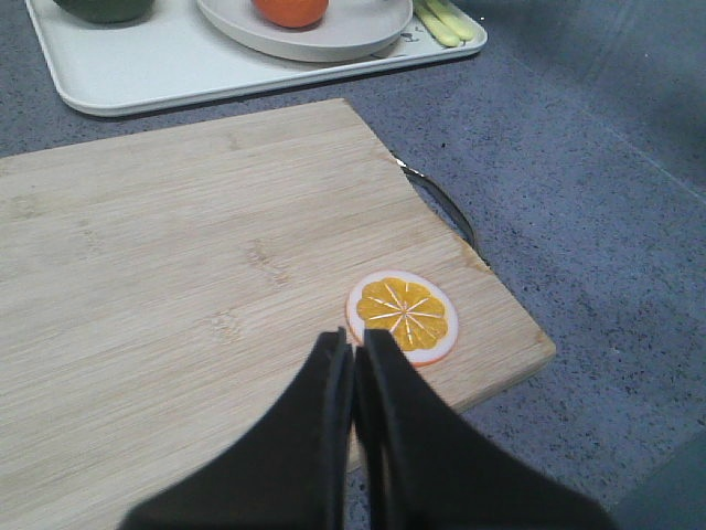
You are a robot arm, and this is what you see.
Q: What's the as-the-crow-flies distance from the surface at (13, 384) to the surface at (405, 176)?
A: They're about 240 mm apart.
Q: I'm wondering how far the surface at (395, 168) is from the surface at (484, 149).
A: That's roughly 94 mm.
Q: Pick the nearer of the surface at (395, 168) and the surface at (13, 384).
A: the surface at (13, 384)
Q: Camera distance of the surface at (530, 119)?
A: Depth: 450 mm.
